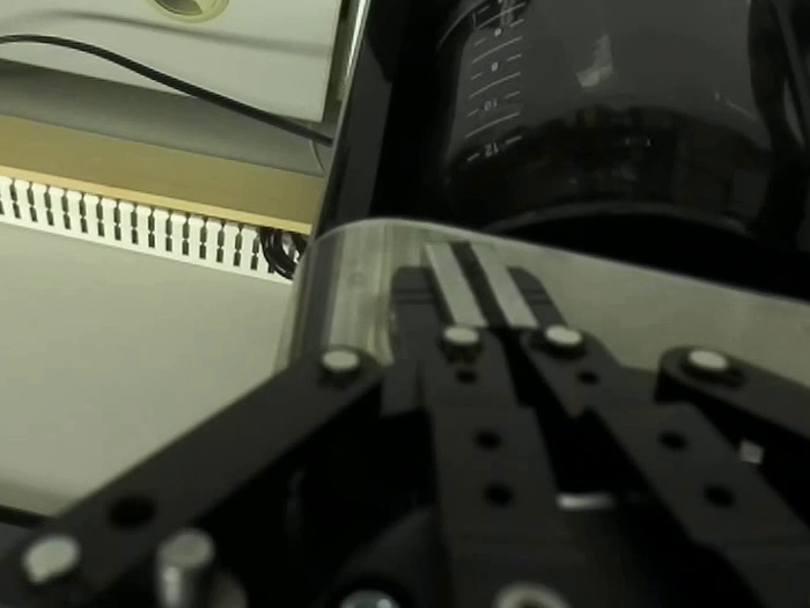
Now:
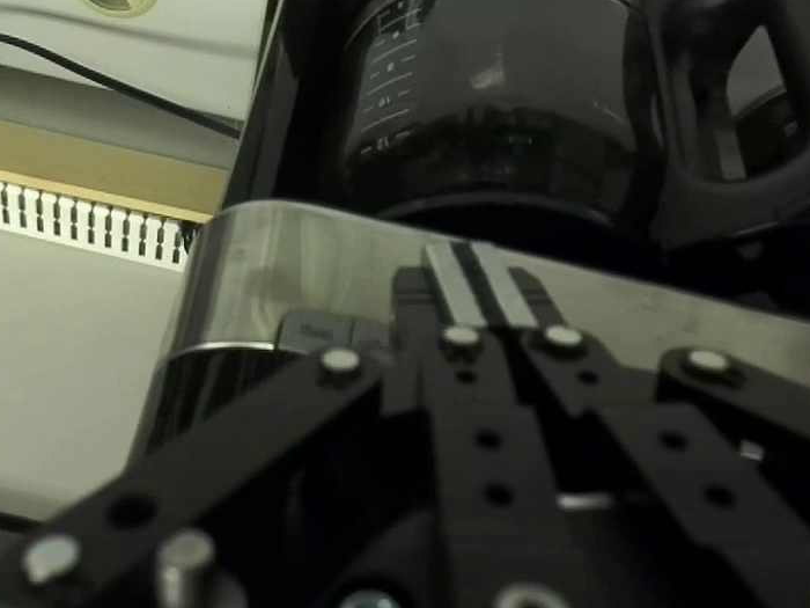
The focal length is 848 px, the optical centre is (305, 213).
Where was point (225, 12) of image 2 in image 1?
[298, 11]
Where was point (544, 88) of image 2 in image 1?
[665, 86]
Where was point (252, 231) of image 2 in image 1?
[365, 252]
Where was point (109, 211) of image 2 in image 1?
[185, 218]
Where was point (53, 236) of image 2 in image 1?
[133, 246]
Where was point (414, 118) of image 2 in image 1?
[522, 122]
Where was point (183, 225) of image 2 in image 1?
[262, 231]
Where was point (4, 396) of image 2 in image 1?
[87, 407]
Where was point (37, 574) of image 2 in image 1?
on the gripper
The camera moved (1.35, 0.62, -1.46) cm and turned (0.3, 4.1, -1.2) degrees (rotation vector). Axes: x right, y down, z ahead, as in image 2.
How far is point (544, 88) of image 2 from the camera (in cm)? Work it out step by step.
In image 1: (665, 86)
Lens distortion: small
Without the rotation = (665, 86) rotated by (-0.3, -4.1, 1.2) degrees = (598, 101)
Disparity in x = 598 - 544 = 54 px
Pixels from centre = 598 - 305 = 293 px
Depth = (focal length * move right - pixels from centre * move ahead) / disparity = (848 * 1.35 - 293 * (-1.46)) / 54 = (1144.8 - (-427.78)) / 54 = 1572.58 / 54 = 29.1 cm
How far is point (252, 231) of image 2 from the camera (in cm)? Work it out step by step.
In image 1: (365, 252)
Lens distortion: small
Without the rotation = (365, 252) rotated by (-0.3, -4.1, 1.2) degrees = (303, 257)
Disparity in x = 303 - 252 = 51 px
Pixels from centre = 303 - 305 = -2 px
Depth = (focal length * move right - pixels from centre * move ahead) / disparity = (848 * 1.35 - (-2) * (-1.46)) / 51 = (1144.8 - 2.92) / 51 = 1141.88 / 51 = 22.4 cm
